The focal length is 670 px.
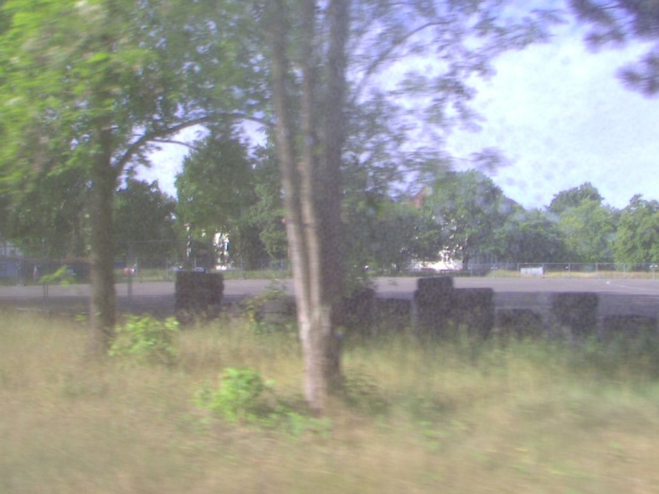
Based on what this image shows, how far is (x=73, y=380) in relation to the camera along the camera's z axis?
676 cm

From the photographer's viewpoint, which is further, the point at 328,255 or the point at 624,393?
the point at 624,393

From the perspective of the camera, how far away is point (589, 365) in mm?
7691

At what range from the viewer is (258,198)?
969cm

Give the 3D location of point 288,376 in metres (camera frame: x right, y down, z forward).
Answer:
(-0.43, 1.28, 6.91)

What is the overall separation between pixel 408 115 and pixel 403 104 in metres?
0.41

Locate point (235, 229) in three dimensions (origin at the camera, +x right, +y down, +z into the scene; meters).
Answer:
(-1.26, -0.22, 9.01)

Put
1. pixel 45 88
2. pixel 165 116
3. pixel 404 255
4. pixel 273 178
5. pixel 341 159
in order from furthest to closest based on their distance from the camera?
pixel 404 255
pixel 273 178
pixel 165 116
pixel 341 159
pixel 45 88

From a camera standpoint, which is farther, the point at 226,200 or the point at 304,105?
the point at 226,200

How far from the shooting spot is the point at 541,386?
21.6ft

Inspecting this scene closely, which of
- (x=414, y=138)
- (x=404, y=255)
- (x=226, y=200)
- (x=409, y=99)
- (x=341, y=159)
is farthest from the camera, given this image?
(x=404, y=255)

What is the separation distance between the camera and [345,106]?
5.73 m

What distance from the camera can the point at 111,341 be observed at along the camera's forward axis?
24.7 feet

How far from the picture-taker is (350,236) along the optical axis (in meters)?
5.81

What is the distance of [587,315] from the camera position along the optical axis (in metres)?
9.13

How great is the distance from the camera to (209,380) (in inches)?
280

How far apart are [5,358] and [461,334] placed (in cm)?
548

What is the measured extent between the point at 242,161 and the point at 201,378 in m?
2.66

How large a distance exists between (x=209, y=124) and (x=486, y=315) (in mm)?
4710

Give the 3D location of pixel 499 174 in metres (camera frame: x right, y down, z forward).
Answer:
(1.36, -0.55, 5.43)

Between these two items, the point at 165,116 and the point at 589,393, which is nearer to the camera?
the point at 589,393

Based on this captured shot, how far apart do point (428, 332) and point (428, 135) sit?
4320 millimetres

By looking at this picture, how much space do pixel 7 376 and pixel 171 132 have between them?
136 inches
